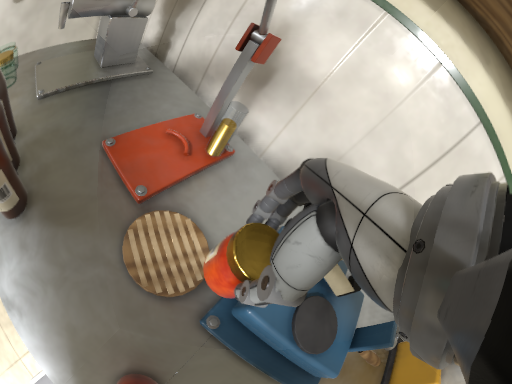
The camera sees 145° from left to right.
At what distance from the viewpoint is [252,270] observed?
0.159m

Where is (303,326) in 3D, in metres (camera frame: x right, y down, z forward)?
(0.067, 0.189, 0.235)

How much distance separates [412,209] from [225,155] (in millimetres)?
415

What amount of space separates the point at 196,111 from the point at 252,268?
0.469m

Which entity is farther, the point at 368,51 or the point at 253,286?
the point at 368,51

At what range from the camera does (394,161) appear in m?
0.375

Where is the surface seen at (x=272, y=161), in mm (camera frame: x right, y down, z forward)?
(46, -85, 555)

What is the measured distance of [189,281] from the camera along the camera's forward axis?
0.845ft

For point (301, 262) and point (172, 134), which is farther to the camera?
point (172, 134)

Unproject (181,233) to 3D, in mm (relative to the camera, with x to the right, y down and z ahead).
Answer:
(-115, 64, 292)

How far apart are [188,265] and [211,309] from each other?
73 millimetres

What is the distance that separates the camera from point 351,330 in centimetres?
27.9

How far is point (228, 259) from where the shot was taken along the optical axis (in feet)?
0.544

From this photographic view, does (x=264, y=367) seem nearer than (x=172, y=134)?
Yes

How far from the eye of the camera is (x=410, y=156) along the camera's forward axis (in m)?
0.348

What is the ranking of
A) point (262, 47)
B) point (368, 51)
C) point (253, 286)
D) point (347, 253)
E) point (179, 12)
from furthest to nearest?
point (179, 12), point (368, 51), point (262, 47), point (253, 286), point (347, 253)

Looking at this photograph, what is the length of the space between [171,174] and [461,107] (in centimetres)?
60.0

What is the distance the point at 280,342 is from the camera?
0.725ft

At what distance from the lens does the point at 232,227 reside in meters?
0.366

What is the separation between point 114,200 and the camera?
26.8cm

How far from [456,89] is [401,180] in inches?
9.86

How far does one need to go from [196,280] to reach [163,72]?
0.618 meters

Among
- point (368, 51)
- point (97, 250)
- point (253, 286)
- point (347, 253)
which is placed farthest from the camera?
point (368, 51)
